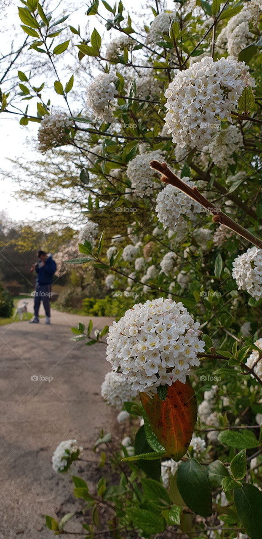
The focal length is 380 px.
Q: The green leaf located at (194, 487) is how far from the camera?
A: It's 37.0 centimetres away.
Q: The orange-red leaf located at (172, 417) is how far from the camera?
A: It's 32.6 centimetres away.
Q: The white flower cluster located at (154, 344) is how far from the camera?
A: It's 29.4 centimetres away.
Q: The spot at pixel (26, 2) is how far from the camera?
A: It's 50.2 centimetres away.
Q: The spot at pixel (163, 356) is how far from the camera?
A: It's 29.3 centimetres away.
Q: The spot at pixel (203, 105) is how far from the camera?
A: It's 35.1 centimetres away.
